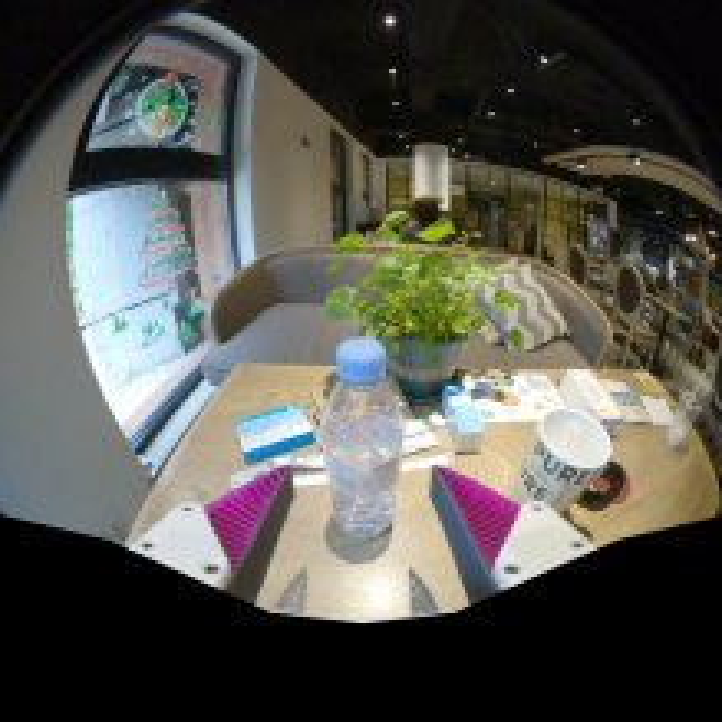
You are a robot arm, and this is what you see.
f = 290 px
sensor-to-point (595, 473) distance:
18.0 centimetres.
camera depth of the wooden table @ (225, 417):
44.8 centimetres.
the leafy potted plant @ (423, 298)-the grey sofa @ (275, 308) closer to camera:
The leafy potted plant.
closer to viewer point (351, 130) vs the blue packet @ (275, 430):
The blue packet @ (275, 430).
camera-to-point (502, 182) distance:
464.2 centimetres.
